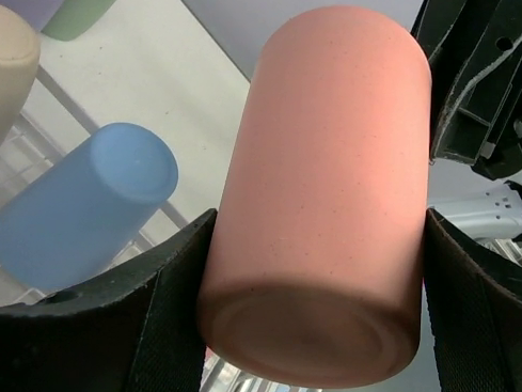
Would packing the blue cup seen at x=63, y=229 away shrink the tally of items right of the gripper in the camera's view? no
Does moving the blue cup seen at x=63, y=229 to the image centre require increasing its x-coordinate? yes
